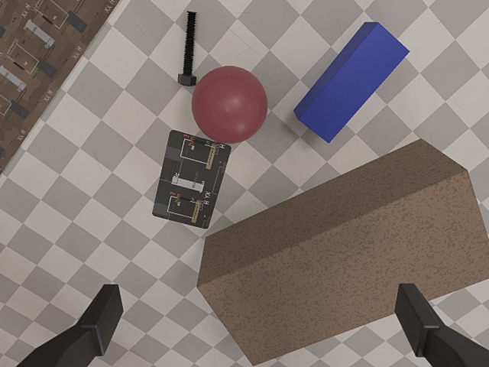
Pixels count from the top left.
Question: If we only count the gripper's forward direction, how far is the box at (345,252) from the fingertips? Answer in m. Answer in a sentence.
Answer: The remaining forward travel before the fingers are even with the box at (345,252) is 0.124 m.

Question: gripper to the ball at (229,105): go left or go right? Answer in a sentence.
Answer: The lateral correction needed for the ball at (229,105) is to the left.

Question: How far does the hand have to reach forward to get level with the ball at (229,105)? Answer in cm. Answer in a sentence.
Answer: Depth-wise, along the approach, the ball at (229,105) lies in front of the fingers by 14.2 cm.

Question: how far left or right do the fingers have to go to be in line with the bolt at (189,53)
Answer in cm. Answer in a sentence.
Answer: Relative to the jaws, the side-to-side position of the bolt at (189,53) is 5.1 cm to the left.

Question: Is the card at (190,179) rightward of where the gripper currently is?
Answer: No

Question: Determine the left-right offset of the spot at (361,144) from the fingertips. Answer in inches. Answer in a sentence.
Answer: To be in line with the spot at (361,144), the fingertips should slide 3.6 in to the right.

